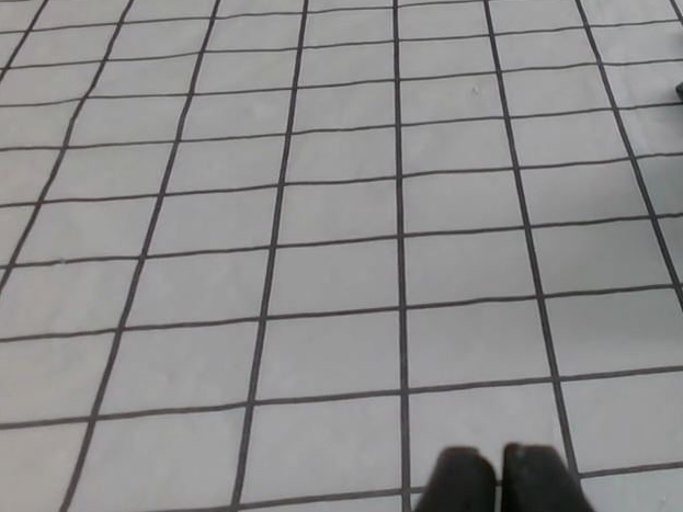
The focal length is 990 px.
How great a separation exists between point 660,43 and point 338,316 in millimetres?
237

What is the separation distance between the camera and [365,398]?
312 mm

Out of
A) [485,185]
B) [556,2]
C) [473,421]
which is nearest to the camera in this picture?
[473,421]

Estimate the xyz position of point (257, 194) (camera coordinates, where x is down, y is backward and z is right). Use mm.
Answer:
(-24, -401, -33)

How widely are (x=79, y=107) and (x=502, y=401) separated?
25.7 cm

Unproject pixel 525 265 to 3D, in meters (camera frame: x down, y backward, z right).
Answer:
(0.004, -0.354, 0.066)

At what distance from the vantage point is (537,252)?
1.176ft

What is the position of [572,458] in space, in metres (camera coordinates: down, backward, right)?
(0.060, -0.285, 0.068)

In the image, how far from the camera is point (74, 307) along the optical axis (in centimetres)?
35.9

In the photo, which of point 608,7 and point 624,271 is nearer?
point 624,271

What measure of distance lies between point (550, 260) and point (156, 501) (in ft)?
0.519

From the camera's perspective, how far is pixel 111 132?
1.471ft

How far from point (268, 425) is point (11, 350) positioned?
9.5 centimetres

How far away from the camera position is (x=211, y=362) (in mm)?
331

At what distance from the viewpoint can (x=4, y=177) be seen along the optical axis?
428 mm

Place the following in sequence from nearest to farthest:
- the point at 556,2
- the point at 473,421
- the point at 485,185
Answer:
1. the point at 473,421
2. the point at 485,185
3. the point at 556,2

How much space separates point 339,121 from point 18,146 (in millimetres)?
135

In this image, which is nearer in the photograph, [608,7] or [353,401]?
[353,401]

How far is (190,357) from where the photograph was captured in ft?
1.095

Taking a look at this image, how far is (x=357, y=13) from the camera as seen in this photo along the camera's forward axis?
519 millimetres

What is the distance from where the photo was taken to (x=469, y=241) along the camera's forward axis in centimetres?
36.6

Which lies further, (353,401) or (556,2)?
(556,2)
